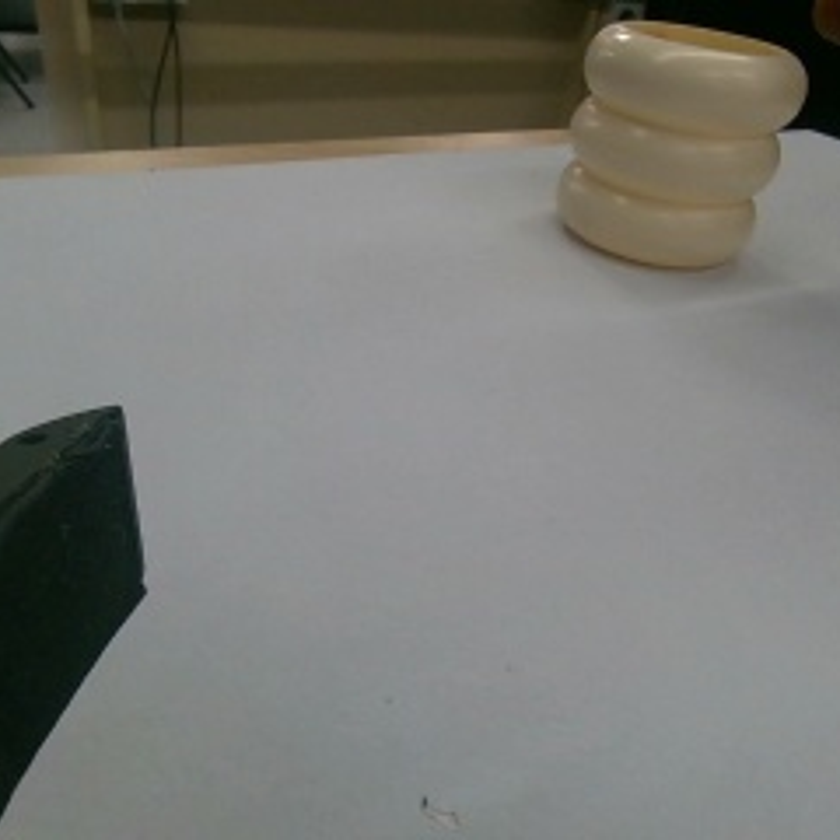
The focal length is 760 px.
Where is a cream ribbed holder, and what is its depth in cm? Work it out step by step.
Pixel: (684, 113)
Edge pixels: (571, 122), (776, 168)
Apparent size = sqrt((776 - 571)^2 + (168 - 122)^2) = 210 px
True size ≈ 9.9 cm
Depth = focal length * true size / apparent size = 760 * 9.9 / 210 = 35.8 cm
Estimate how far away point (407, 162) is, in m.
0.471
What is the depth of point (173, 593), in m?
0.178
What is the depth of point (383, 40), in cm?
158.3
